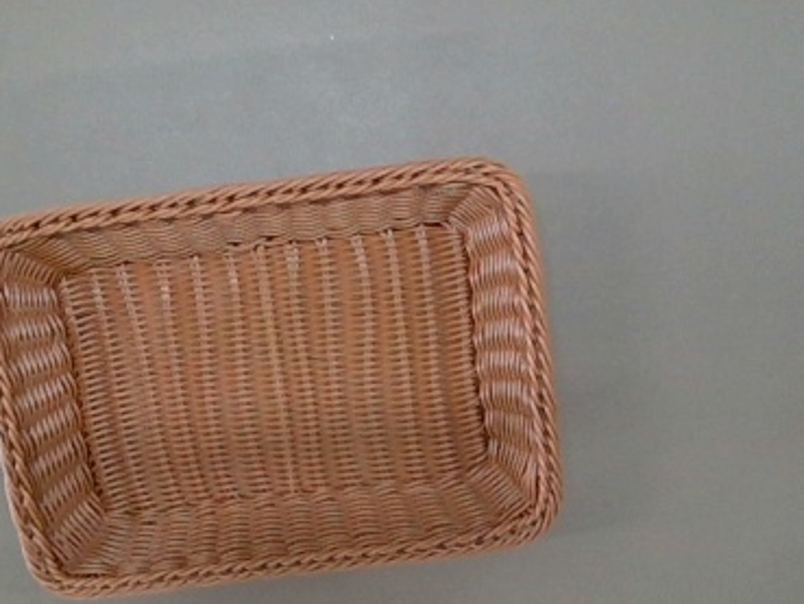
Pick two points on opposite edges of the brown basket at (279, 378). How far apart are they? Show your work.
Physical size ≈ 23.6 cm
Edges: (244, 186), (290, 571)
Size in pixels = √((290 - 244)² + (571 - 186)²) = 388 px
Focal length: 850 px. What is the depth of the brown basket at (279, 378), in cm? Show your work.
Depth = focal length × physical size / size in pixels = 850 × 23.6 / 388 = 51.7 cm
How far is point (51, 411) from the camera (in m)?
0.540
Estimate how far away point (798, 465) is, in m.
0.590
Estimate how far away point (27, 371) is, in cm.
51.8
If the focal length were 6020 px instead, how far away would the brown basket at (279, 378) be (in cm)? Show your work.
Depth = focal length × physical size / size in pixels = 6020 × 23.6 / 388 = 366.2 cm
